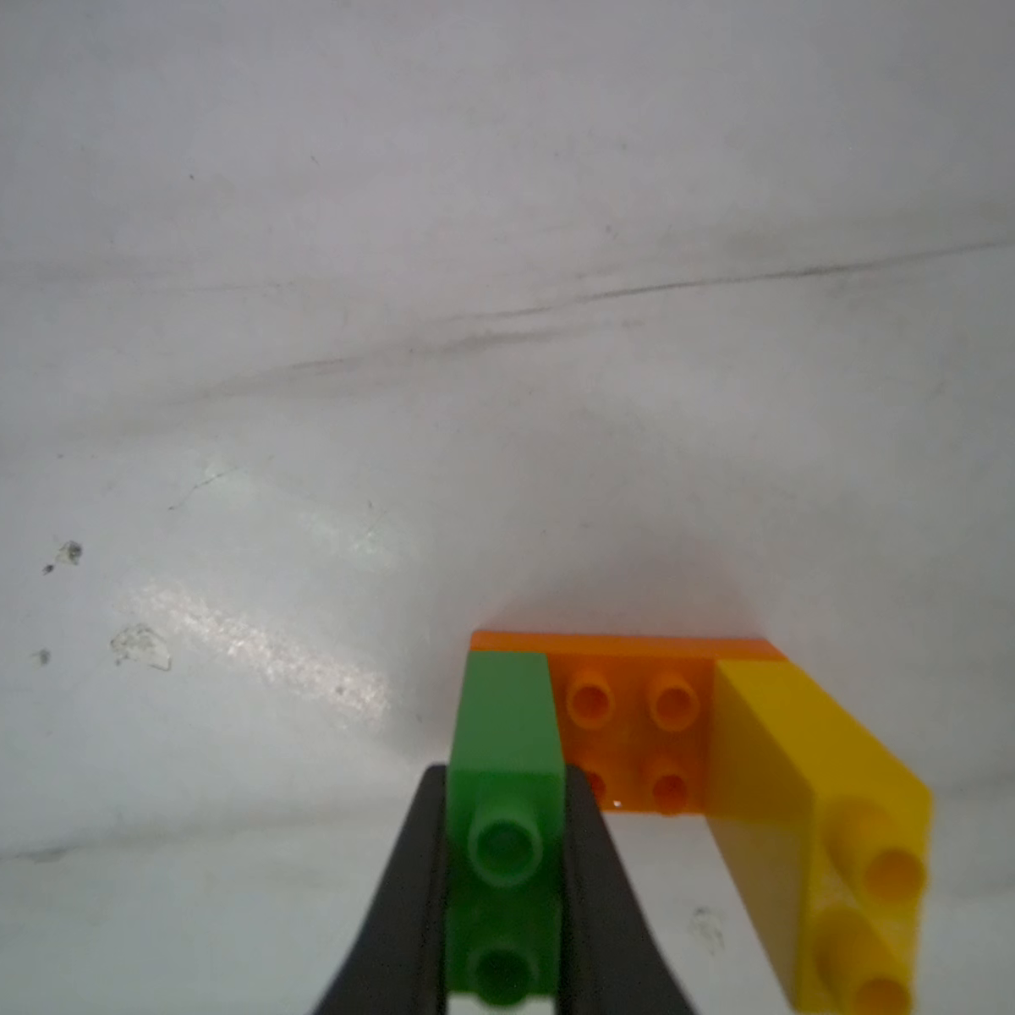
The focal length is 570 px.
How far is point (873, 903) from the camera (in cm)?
6.6
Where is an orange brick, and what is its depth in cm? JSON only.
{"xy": [629, 685], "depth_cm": 10.5}
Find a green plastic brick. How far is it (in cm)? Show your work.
Position in the image: (505, 773)
Edges: (447, 827), (562, 830)
Size in the image = √((562 - 447)² + (830 - 827)²) = 115 px
Real size ≈ 1.5 cm
Distance from the camera = focal length × real size / size in the image = 570 × 1.5 / 115 = 7.4 cm
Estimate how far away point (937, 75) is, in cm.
10.9
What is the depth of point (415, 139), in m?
0.11
